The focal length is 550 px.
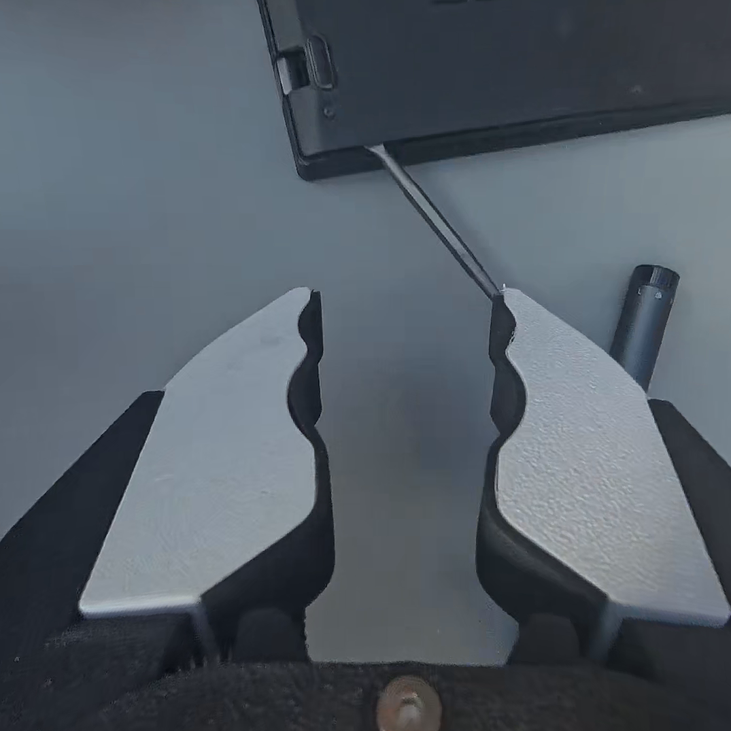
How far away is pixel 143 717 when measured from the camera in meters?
0.053

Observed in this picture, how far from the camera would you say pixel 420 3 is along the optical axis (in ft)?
0.574

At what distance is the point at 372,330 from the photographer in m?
0.194

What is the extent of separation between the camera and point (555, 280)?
20.3cm

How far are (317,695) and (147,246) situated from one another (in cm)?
16.2

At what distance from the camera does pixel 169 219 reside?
0.184 meters

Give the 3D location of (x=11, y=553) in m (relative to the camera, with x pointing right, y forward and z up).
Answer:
(-0.042, 0.072, -0.022)

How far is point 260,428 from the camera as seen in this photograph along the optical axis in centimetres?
8.8

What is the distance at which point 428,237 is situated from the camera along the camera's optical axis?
196 millimetres

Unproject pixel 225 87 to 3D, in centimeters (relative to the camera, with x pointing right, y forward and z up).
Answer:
(-4.6, 18.4, 9.6)

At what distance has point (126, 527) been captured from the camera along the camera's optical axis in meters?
0.074

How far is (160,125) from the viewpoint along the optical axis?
0.596 feet

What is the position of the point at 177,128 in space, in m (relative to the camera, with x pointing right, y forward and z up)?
(-0.061, 0.182, 0.080)
